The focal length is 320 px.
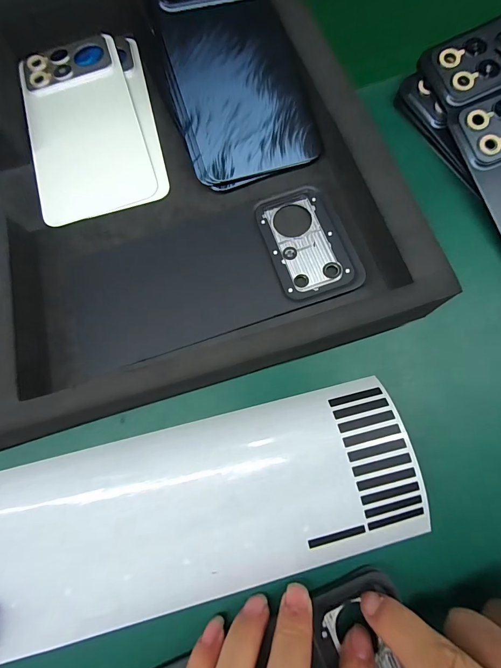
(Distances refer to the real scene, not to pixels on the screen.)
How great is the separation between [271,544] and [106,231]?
199mm

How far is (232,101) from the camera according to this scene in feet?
0.65

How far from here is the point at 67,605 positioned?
0.17m

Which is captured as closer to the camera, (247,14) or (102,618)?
(102,618)

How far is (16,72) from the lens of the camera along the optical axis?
0.23 meters

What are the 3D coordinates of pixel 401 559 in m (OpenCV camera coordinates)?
(0.080, 0.120, 0.172)

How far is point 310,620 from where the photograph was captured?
0.15 meters

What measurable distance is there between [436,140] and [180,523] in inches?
11.15

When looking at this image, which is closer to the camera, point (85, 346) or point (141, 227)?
point (85, 346)

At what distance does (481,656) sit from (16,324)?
0.792 feet

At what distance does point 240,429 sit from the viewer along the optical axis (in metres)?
0.18

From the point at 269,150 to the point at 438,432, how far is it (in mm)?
193

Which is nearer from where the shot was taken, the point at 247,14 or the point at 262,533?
the point at 262,533

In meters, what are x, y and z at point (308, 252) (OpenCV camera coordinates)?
(0.033, -0.046, 0.184)

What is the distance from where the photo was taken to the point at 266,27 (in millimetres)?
204

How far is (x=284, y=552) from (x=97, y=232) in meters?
0.21

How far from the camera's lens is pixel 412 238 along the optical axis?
15.8 cm

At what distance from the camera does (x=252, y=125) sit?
197mm

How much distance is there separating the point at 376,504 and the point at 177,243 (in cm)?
17.9

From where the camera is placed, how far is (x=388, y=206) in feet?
0.54

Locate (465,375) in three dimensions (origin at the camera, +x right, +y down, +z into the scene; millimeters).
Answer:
(126, 24, 189)
